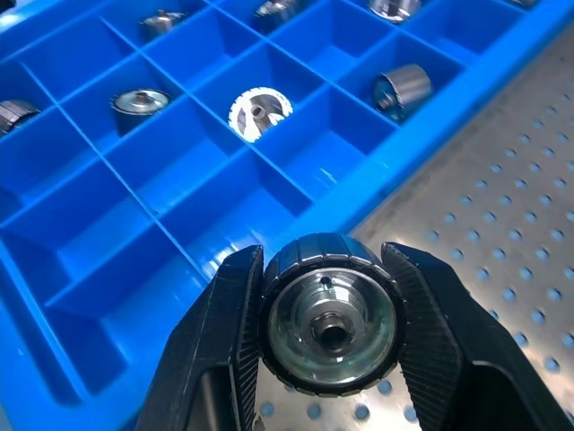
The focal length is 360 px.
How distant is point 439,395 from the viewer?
66 mm

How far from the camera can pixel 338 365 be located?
3.17 inches

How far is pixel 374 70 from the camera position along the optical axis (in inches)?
8.73

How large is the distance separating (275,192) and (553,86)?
20.7 centimetres

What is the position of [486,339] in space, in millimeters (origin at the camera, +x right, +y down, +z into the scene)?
(35, 22, 61)

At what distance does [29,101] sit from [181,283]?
0.529 feet

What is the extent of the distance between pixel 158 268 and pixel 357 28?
0.20m

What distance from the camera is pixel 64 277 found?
0.629ft

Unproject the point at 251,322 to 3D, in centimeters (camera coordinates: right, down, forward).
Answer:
(-0.6, 2.2, 7.1)

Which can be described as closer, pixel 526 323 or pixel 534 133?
pixel 526 323

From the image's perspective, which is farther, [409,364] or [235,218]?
[235,218]

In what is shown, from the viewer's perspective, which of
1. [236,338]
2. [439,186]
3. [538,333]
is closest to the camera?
[236,338]

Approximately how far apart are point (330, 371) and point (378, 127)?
14.9 centimetres

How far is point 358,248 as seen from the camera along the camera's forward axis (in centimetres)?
8.4

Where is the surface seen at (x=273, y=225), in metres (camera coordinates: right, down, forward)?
(-0.005, 0.007, 0.208)

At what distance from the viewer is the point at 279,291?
3.13 inches

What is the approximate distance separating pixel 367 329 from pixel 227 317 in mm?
33

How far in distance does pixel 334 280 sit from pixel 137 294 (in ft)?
0.48

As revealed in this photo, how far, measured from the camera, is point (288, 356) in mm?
81

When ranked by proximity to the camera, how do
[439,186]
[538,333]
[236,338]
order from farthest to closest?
[439,186]
[538,333]
[236,338]

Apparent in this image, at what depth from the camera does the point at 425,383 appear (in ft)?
0.23

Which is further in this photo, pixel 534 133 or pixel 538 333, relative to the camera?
pixel 534 133

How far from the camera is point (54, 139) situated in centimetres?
21.1
